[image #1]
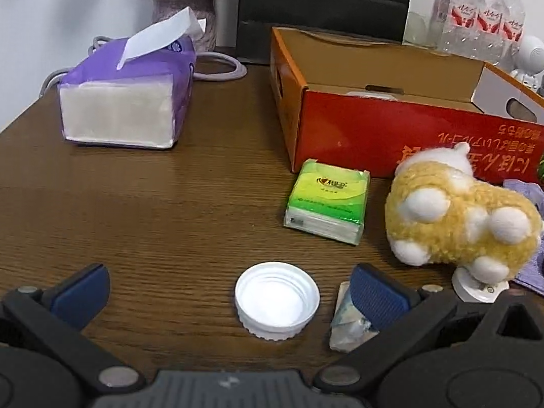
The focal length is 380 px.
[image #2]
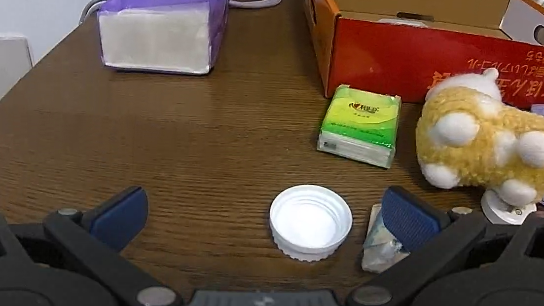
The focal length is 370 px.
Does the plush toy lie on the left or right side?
Right.

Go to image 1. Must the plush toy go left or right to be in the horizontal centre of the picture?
Left.

